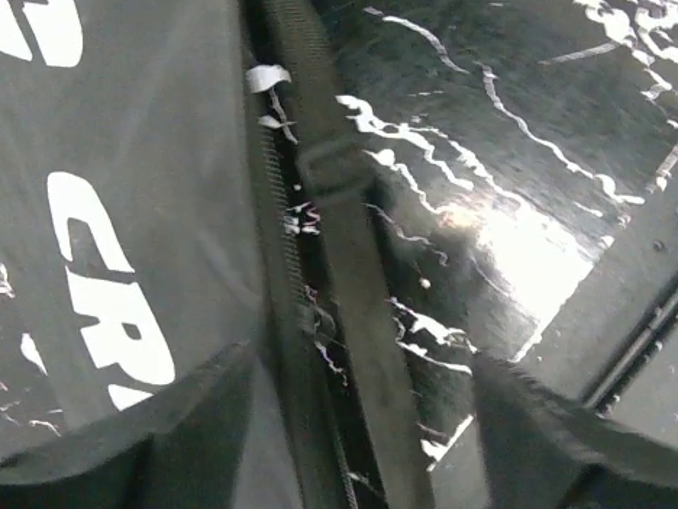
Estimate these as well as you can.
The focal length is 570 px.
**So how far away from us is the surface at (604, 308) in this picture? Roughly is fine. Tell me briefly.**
Its depth is about 25 centimeters.

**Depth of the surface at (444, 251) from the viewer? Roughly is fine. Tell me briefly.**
It's roughly 25 centimeters from the lens.

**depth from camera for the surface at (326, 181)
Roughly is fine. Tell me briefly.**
Close to 17 centimeters.

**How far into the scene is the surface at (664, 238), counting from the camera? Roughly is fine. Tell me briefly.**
Close to 24 centimeters.

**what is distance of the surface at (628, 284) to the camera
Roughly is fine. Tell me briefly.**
Maybe 25 centimeters.

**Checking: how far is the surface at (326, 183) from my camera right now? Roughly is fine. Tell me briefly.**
17 centimeters.

